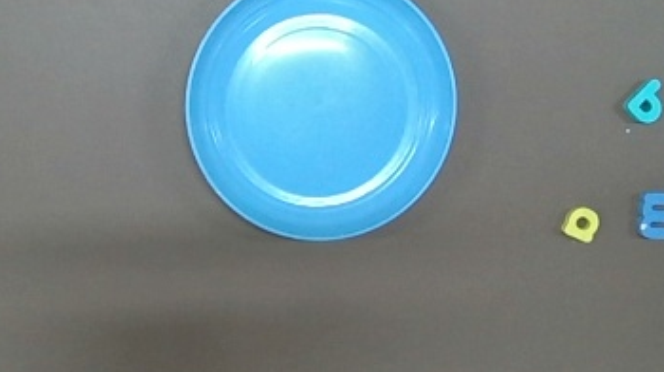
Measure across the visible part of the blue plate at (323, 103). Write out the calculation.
Actual span: about 20.0 cm
Edges: (184, 104), (458, 104)
Span in the image = 458 - 184 = 274 px
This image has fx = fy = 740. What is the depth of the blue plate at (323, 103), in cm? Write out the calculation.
Depth = focal length * actual span / span in the image = 740 * 20.0 / 274 = 54.0 cm
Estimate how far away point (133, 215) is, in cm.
56.3
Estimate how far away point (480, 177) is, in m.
0.569
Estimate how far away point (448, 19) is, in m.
0.556
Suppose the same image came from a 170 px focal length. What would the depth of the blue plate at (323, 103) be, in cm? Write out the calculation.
Depth = focal length * actual span / span in the image = 170 * 20.0 / 274 = 12.4 cm
